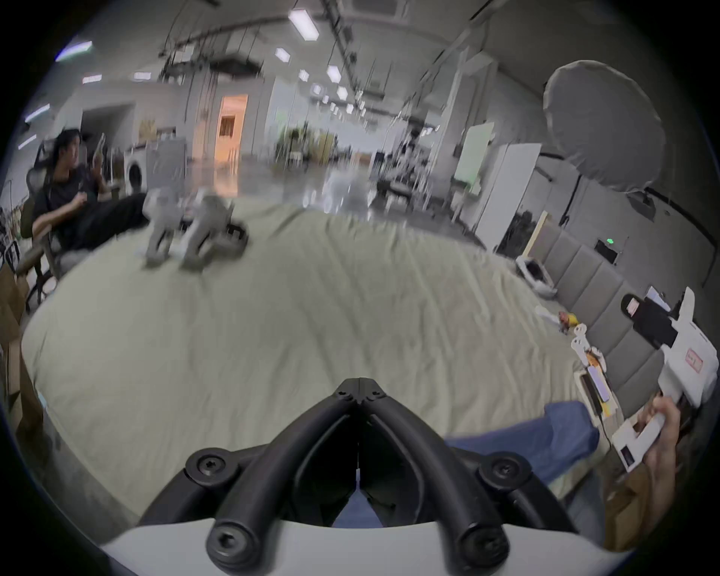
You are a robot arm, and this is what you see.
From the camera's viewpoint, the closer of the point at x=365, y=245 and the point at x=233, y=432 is the point at x=233, y=432.
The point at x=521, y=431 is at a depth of 0.26 m.
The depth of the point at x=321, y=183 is 4.04 m.
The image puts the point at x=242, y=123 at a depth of 4.49 m.
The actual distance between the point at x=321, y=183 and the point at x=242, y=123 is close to 3.94 m.
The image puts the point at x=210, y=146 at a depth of 4.49 m.
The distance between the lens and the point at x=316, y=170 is 5.18 m.
